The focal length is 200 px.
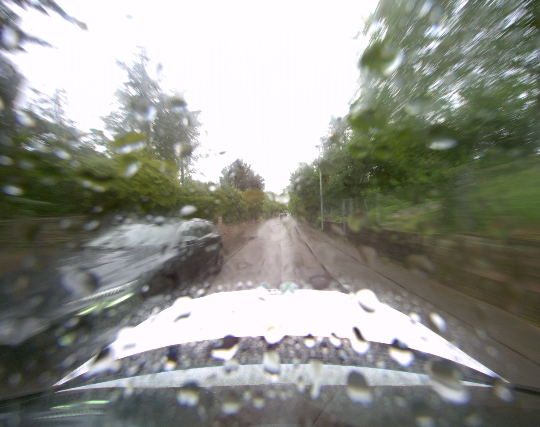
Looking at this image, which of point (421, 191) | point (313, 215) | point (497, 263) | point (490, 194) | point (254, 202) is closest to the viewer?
point (497, 263)

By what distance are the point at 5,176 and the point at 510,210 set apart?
9.56 metres

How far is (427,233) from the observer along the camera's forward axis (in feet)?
13.4

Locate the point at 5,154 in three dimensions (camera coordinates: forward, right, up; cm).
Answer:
(475, -630, 135)

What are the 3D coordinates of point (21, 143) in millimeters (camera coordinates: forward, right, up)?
(4957, -6194, 1666)

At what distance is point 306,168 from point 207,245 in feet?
50.2

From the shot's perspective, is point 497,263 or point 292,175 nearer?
point 497,263

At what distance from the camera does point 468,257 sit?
317cm

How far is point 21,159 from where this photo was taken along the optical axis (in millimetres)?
4916

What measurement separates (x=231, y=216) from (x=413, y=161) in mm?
15358

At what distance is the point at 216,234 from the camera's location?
5696mm

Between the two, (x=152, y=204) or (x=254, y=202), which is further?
(x=254, y=202)

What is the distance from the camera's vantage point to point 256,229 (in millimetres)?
19740

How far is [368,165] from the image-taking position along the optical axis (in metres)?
15.9

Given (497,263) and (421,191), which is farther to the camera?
(421,191)

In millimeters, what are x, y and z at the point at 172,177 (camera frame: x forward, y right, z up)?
(10261, -5137, 1757)

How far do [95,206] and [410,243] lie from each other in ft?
42.6

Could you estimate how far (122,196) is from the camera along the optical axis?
896 cm

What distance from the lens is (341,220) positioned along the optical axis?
10493mm

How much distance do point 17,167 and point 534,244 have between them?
965 centimetres

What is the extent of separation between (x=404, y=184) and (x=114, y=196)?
18.8 m

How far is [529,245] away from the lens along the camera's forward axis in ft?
7.96

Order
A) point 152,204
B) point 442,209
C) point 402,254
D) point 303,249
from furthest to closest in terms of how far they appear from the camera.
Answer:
1. point 152,204
2. point 303,249
3. point 402,254
4. point 442,209
